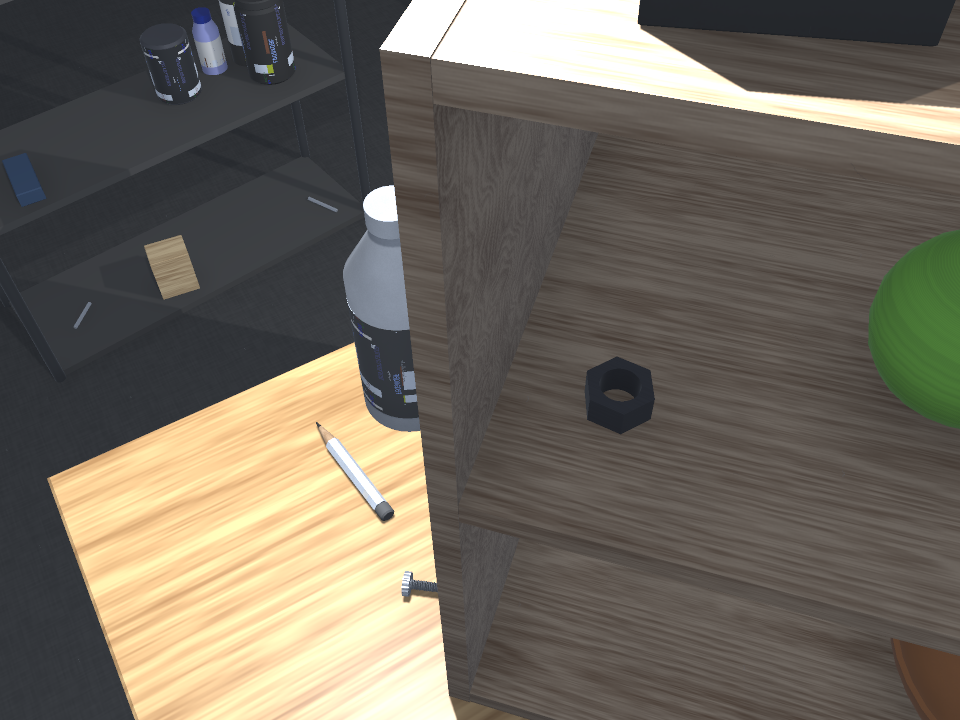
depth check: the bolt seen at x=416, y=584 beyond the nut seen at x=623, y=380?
yes
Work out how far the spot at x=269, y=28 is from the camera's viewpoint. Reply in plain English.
The distance between the lens and the spot at x=269, y=28 is 1525mm.
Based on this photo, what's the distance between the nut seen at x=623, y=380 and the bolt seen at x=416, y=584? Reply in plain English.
The vector from the nut seen at x=623, y=380 to the bolt seen at x=416, y=584 has a length of 224mm.
